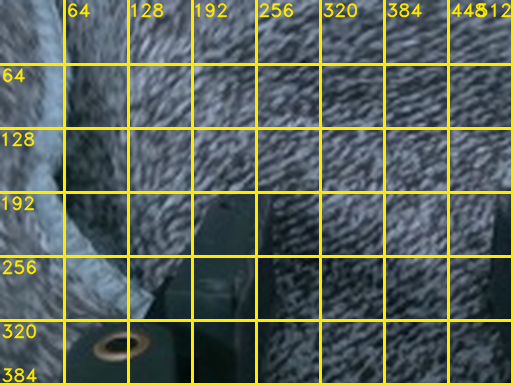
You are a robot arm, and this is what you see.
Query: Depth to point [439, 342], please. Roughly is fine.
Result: 4 inches
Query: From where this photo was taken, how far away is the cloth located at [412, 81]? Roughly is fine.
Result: 4 inches
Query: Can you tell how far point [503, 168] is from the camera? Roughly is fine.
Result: 4 inches
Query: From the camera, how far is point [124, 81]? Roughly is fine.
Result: 5 inches
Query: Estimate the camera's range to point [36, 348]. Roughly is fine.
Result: 4 inches
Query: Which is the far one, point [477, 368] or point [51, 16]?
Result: point [51, 16]
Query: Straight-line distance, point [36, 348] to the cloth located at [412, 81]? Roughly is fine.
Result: 3 inches
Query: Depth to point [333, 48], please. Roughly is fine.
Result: 4 inches
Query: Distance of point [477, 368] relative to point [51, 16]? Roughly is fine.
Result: 4 inches
